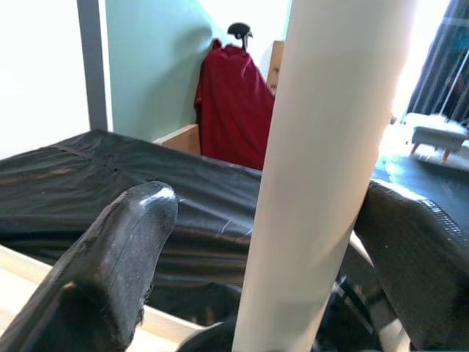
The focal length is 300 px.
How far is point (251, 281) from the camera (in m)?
0.10
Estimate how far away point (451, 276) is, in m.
0.06
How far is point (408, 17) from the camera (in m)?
0.07
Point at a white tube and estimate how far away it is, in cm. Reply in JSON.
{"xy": [346, 47], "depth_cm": 6.7}
